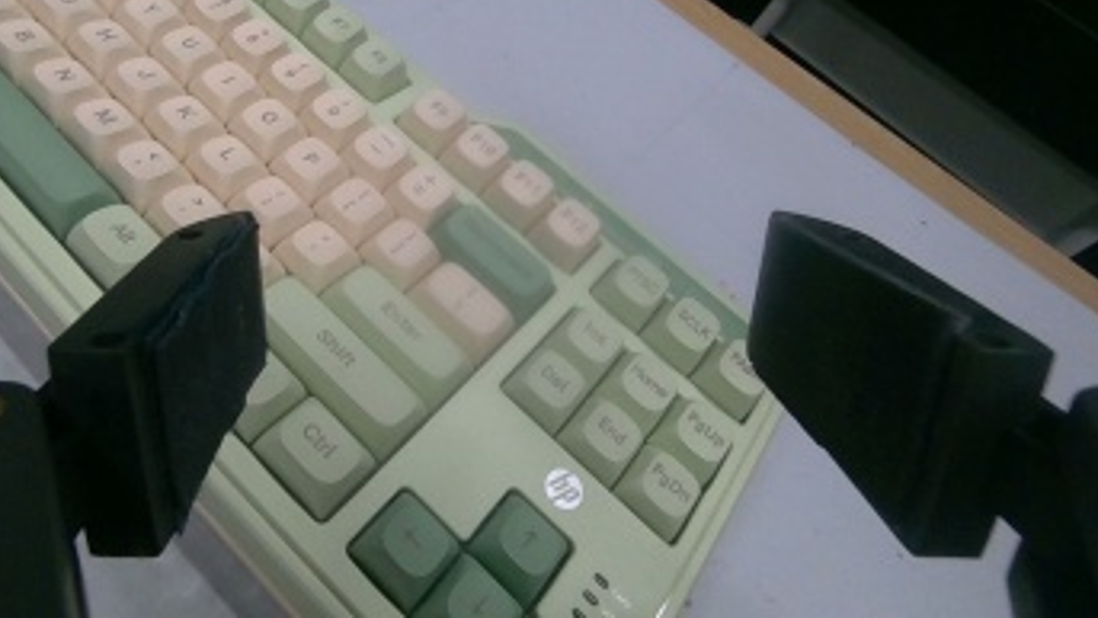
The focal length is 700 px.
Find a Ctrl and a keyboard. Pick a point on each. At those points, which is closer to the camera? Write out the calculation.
Ctrl: pixel (321, 462), depth ≈ 15.2 cm
Keyboard: pixel (107, 72), depth ≈ 20.4 cm
Depths: 15.2 < 20.4
Answer: Ctrl
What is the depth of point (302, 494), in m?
0.15
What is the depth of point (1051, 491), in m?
0.06
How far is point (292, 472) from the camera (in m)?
0.15
